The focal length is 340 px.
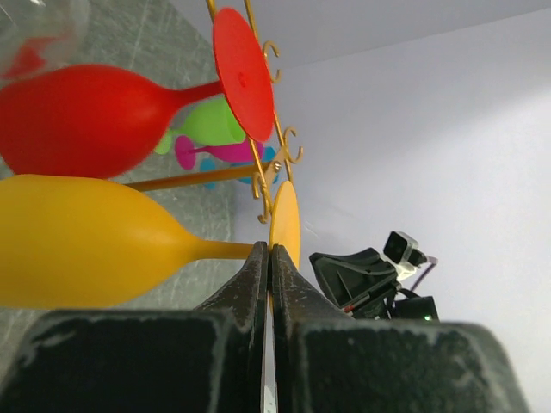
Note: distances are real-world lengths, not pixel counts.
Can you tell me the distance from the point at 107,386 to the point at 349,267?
0.439 m

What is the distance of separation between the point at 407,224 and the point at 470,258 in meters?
0.153

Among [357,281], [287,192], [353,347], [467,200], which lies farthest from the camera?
[467,200]

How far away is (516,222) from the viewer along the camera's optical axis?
0.725 m

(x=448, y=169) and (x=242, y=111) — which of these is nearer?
(x=242, y=111)

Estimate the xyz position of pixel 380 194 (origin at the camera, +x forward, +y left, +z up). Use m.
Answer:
(0.828, -0.261, 0.036)

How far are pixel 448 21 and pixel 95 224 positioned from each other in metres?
0.896

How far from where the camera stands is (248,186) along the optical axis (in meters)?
0.954

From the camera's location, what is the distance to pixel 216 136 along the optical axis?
22.75 inches

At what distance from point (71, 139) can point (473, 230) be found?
800mm

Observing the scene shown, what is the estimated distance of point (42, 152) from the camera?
0.198 metres

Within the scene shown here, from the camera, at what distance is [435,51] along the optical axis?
81.5 cm

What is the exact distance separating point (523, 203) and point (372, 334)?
2.845 feet

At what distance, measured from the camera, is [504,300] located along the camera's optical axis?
2.378ft

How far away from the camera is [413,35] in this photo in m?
0.819

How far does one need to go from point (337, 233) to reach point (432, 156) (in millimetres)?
293

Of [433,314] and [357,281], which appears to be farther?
[433,314]

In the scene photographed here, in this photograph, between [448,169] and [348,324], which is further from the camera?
[448,169]

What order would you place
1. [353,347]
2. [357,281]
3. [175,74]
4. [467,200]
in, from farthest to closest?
1. [467,200]
2. [175,74]
3. [357,281]
4. [353,347]

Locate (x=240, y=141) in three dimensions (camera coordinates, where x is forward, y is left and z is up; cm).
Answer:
(61.4, 6.2, 12.3)

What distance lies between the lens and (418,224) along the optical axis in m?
0.792

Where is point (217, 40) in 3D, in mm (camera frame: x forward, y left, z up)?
(158, 27, 79)

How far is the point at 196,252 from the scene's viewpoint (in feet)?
0.627
